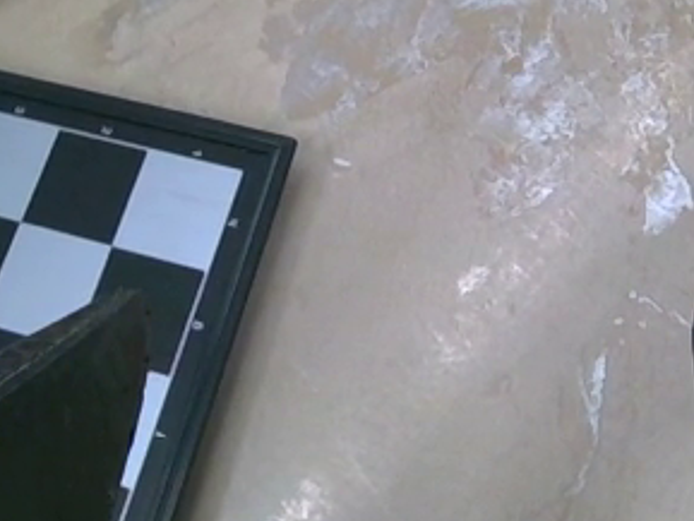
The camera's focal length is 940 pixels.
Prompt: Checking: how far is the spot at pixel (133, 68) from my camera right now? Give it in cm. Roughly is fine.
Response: 37 cm

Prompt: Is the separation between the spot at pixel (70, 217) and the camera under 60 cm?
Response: yes

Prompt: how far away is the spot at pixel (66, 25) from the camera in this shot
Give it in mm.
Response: 377 mm

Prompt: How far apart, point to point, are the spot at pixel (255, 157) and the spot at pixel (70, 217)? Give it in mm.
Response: 67 mm

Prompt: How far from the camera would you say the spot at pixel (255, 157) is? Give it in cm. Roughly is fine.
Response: 32 cm

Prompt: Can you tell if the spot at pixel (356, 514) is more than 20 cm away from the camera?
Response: yes

